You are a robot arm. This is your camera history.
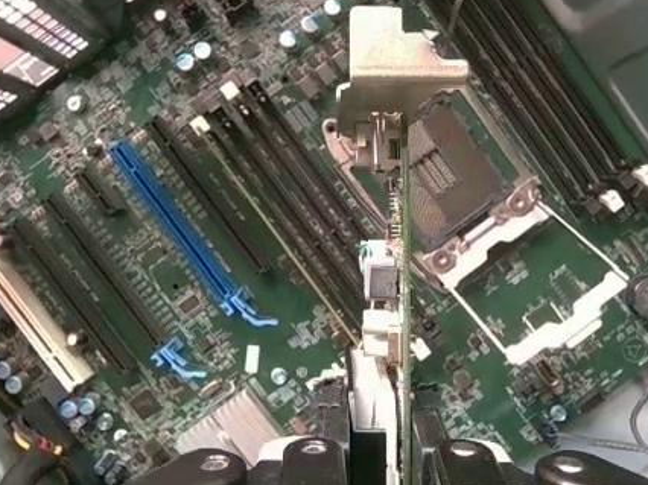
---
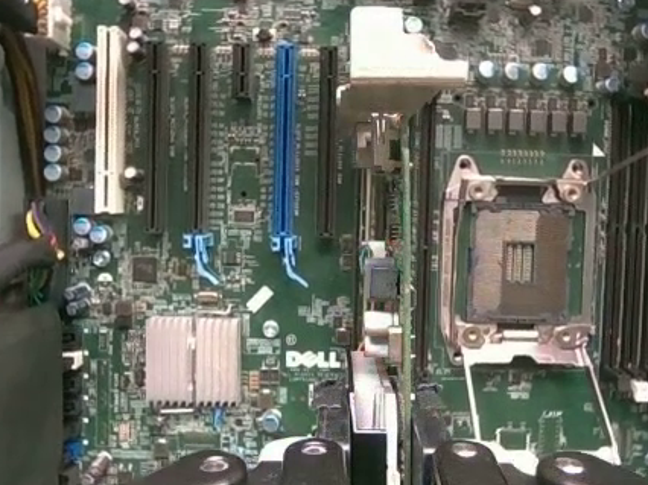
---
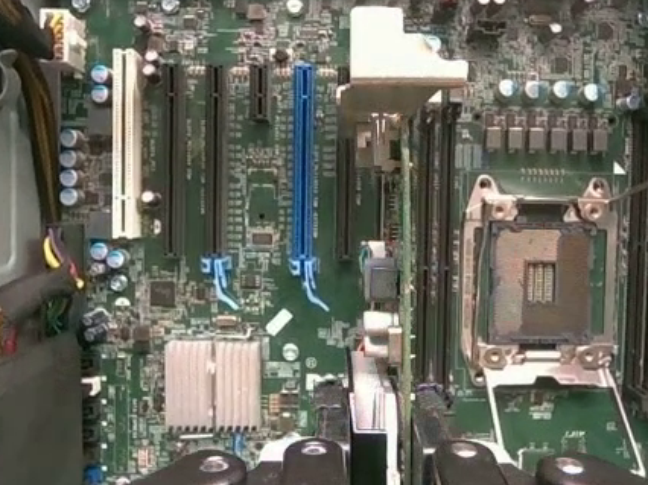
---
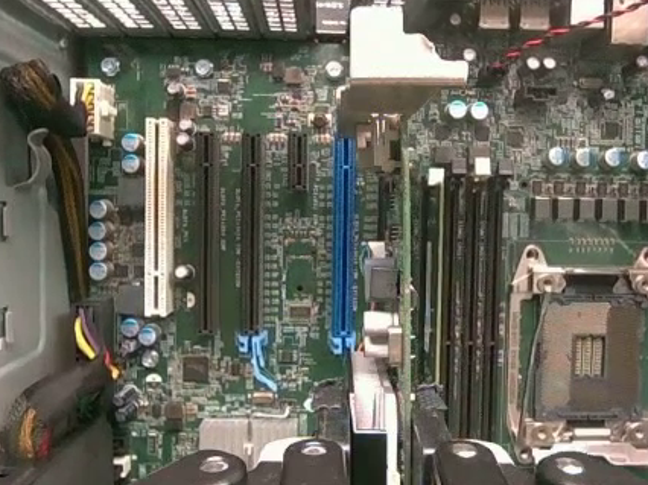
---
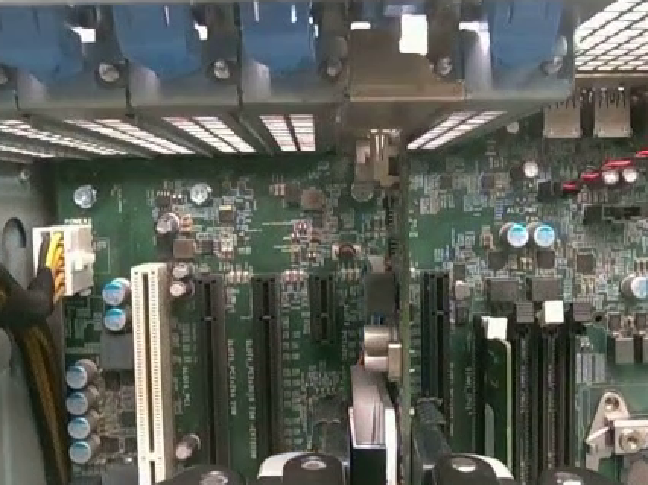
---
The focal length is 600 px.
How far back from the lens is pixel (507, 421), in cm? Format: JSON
{"estimate_cm": 19.1}
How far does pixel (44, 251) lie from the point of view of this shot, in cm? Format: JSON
{"estimate_cm": 19.2}
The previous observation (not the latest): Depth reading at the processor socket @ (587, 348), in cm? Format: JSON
{"estimate_cm": 27.5}
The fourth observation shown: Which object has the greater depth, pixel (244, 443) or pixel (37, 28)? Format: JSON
{"estimate": "pixel (244, 443)"}
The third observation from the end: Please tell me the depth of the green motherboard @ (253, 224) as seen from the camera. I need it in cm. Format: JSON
{"estimate_cm": 28.7}
